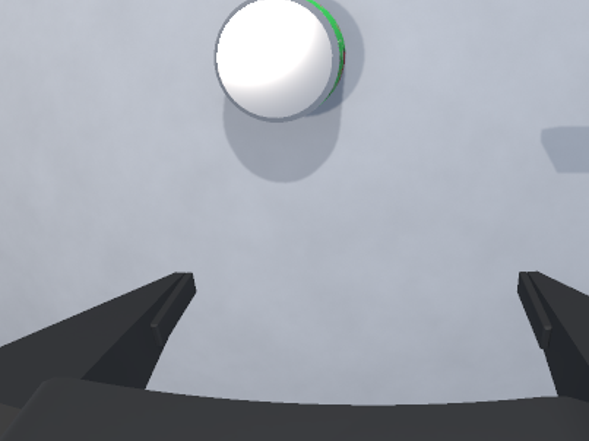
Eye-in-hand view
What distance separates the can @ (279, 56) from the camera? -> Roughly 31.0 cm.
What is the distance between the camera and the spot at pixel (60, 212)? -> Roughly 44.6 cm.
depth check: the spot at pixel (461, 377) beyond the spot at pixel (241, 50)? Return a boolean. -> True
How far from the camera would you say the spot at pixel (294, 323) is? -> Roughly 43.1 cm.
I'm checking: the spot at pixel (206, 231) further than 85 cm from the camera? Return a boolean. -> False
